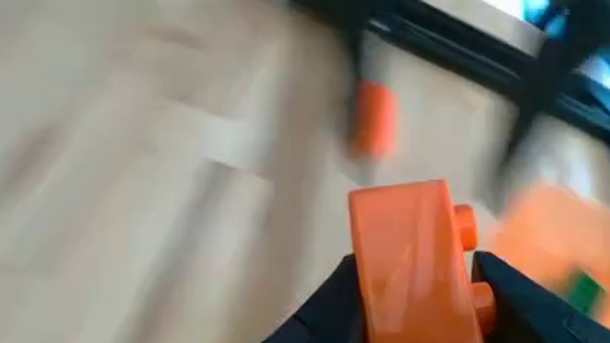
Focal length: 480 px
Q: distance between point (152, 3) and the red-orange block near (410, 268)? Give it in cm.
The distance is about 40.2 cm.
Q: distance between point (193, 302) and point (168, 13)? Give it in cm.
The distance is about 25.3 cm.
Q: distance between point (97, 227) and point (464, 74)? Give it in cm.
The distance is about 38.6 cm.
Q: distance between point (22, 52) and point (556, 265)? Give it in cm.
The distance is about 44.4 cm.
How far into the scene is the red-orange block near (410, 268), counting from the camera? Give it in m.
Close to 0.084 m.
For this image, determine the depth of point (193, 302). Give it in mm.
The camera is 290 mm from point (193, 302).
